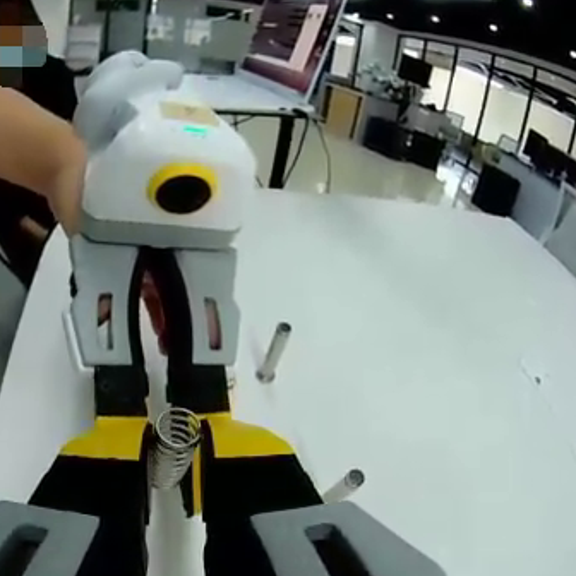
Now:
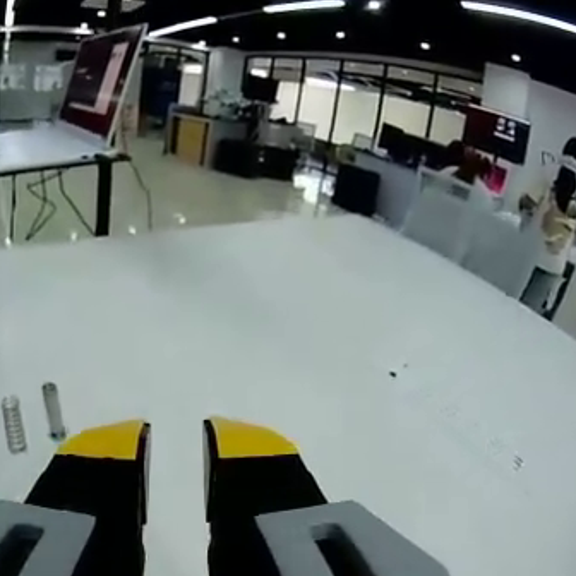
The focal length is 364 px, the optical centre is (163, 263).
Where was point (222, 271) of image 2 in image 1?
[401, 246]
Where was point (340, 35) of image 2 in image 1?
[492, 27]
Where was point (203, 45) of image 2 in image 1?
[357, 17]
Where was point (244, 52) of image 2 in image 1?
[397, 30]
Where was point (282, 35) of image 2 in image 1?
[435, 18]
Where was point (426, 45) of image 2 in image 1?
[574, 54]
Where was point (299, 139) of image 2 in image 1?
[446, 129]
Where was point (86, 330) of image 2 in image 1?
[285, 277]
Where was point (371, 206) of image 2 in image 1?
[507, 213]
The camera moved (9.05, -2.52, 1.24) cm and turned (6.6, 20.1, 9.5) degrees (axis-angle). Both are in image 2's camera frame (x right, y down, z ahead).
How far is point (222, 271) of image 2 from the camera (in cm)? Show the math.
In image 1: (401, 246)
Lens distortion: too large to triangulate
Estimated depth ≈ 59.2 cm
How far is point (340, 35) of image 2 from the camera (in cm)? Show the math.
In image 1: (492, 27)
Lens distortion: too large to triangulate
Estimated depth ≈ 418.8 cm
